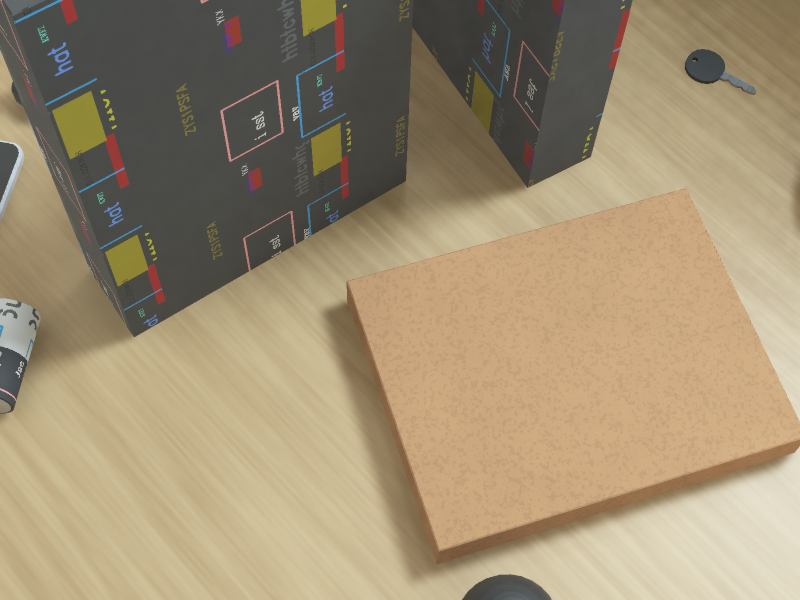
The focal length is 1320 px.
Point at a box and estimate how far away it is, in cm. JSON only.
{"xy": [568, 373], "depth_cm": 77.6}
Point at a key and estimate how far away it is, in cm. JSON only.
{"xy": [712, 70], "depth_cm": 90.7}
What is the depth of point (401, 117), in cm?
79.5
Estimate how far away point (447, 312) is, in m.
0.793
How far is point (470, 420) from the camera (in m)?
0.762
